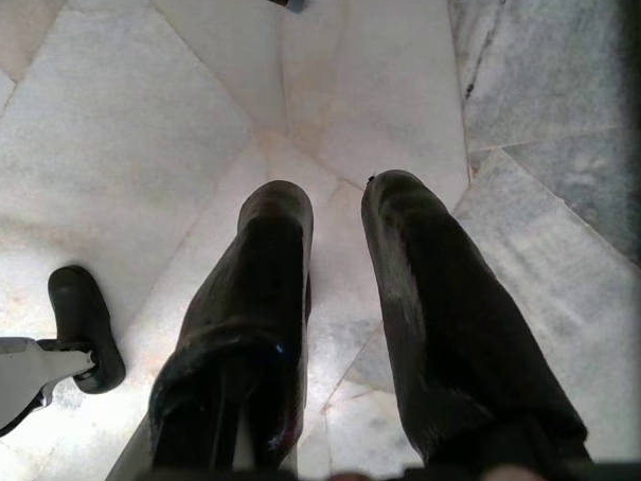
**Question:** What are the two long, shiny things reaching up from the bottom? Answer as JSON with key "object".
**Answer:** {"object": "gripper fingers"}

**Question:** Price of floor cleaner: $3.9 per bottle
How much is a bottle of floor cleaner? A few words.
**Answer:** $3.9 per bottle

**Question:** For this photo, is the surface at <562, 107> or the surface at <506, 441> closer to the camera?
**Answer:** surface at <506, 441>

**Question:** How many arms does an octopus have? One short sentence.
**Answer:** An octopus has eight arms.

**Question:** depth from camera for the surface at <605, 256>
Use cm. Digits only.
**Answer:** 64.0

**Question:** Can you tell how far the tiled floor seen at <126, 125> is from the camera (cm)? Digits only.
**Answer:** 61.9

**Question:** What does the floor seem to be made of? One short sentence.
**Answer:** It seems to be made of marble or similar stone slabs.

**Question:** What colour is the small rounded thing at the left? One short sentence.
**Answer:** It is black.

